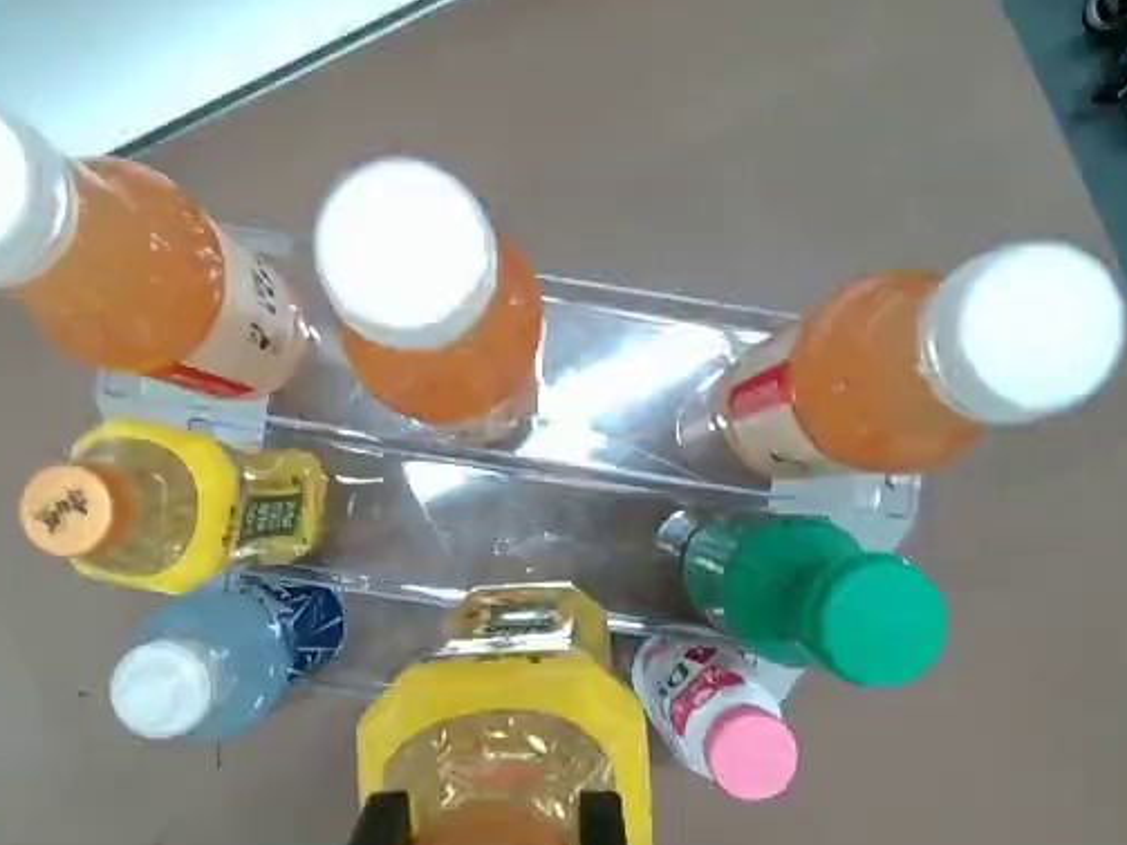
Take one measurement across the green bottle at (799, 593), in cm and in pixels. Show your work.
Real size ≈ 6.2 cm
Edge pixels: (781, 662), (821, 518)
Apparent size = √((821 − 781)² + (662 − 518)²) = 149 px
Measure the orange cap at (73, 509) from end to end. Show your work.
Real size ≈ 3.0 cm
Edge pixels: (19, 509), (117, 509)
Apparent size = 117 − 19 = 98 px
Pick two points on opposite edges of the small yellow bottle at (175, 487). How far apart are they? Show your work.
Real size ≈ 5.8 cm
Edge pixels: (157, 590), (186, 431)
Apparent size = √((186 − 157)² + (590 − 431)²) = 162 px
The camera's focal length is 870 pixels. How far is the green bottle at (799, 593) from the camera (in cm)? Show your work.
Depth = focal length × real size ÷ apparent size = 870 × 6.2 ÷ 149 = 36.2 cm
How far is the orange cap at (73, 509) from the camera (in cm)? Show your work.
Depth = focal length × real size ÷ apparent size = 870 × 3.0 ÷ 98 = 26.6 cm
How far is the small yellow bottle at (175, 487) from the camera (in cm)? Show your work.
Depth = focal length × real size ÷ apparent size = 870 × 5.8 ÷ 162 = 31.1 cm
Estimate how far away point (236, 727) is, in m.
0.396
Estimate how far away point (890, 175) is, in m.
0.570
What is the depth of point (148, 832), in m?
0.579
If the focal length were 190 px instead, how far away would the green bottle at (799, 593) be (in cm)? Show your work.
Depth = focal length × real size ÷ apparent size = 190 × 6.2 ÷ 149 = 7.9 cm
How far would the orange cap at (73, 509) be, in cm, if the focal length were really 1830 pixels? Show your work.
Depth = focal length × real size ÷ apparent size = 1830 × 3.0 ÷ 98 = 56.0 cm
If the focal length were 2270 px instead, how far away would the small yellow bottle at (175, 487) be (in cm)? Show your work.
Depth = focal length × real size ÷ apparent size = 2270 × 5.8 ÷ 162 = 81.3 cm
